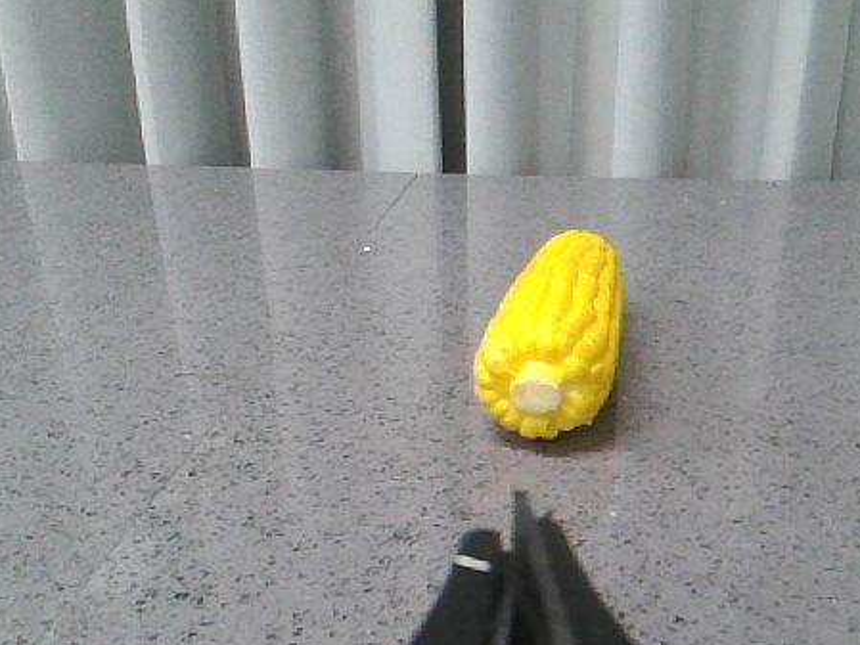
Input: right shift needed to reach the corn at (x=554, y=333)? True or false?
Output: true
